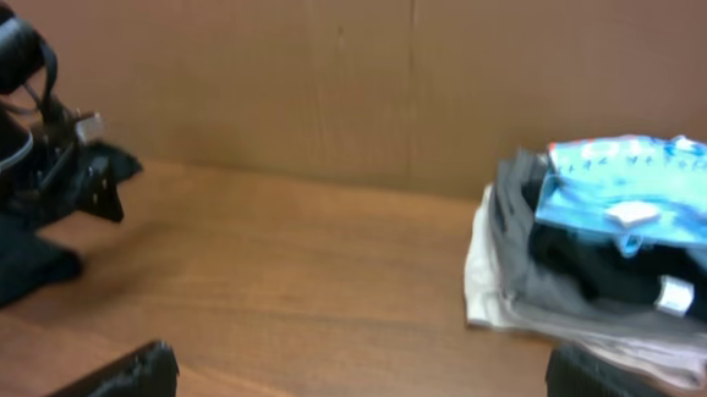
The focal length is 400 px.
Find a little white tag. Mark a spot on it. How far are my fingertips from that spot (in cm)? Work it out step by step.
Where the fingertips would meet: pixel (360, 363), depth ~ 9.5 cm
Little white tag: pixel (675, 299), depth ~ 39.8 cm
Forward = object depth - fingertip depth = 39.8 - 9.5 = 30.3 cm
Right of the fingertips ~ 31.9 cm
Down from the fingertips ~ 4.8 cm
Straight-line distance = sqrt(forward**2 + right**2 + down**2) = sqrt(30.3**2 + 31.9**2 + 4.8**2) = 44.3 cm
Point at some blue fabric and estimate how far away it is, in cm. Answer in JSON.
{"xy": [670, 175], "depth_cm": 40.1}
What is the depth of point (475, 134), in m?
0.613
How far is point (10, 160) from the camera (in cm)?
38.1
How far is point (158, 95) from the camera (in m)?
0.706
